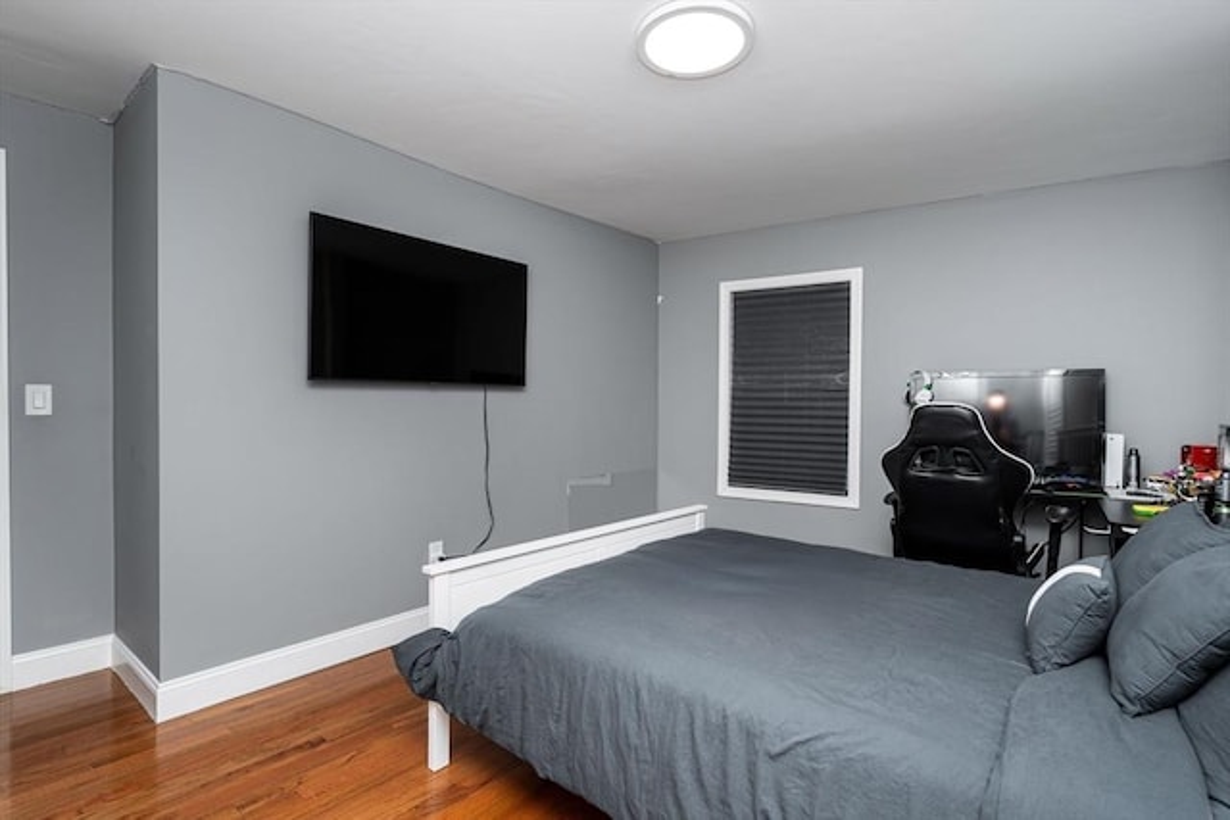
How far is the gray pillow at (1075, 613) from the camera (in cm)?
146.3
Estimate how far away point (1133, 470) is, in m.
3.13
